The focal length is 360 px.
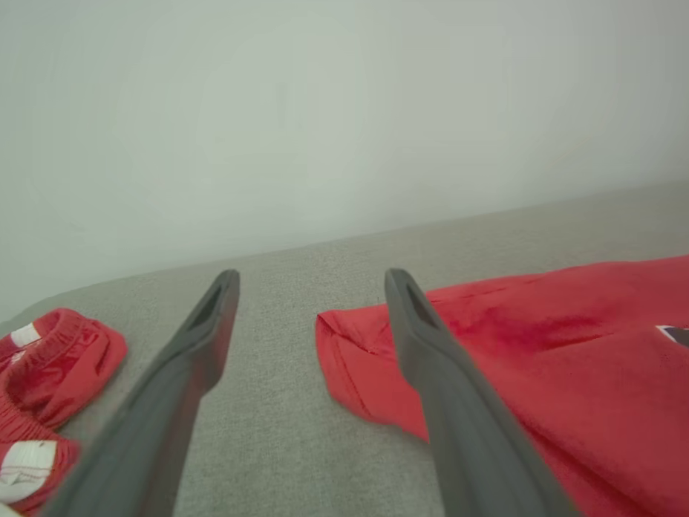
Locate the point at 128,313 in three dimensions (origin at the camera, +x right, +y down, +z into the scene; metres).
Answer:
(-0.200, 0.051, 0.309)

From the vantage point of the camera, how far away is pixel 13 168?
401 millimetres

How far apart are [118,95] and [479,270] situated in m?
0.439

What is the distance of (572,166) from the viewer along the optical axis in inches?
22.93

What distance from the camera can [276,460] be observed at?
0.187 meters

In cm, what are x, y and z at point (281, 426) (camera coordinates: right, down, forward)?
(-3.7, 9.9, 20.4)

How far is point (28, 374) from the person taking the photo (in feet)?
0.646

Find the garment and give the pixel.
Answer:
(575, 375)

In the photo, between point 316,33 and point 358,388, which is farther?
point 316,33

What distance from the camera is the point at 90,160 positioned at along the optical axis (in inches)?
16.53

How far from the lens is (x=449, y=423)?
0.069m

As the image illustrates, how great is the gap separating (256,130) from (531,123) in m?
0.384

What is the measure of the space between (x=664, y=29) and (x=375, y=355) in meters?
0.624

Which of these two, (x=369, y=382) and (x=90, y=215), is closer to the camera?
(x=369, y=382)

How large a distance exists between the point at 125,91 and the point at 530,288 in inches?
18.16

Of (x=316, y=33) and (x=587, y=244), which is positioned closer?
(x=587, y=244)

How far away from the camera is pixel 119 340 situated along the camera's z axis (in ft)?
0.815

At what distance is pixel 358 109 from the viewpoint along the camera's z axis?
1.541 ft
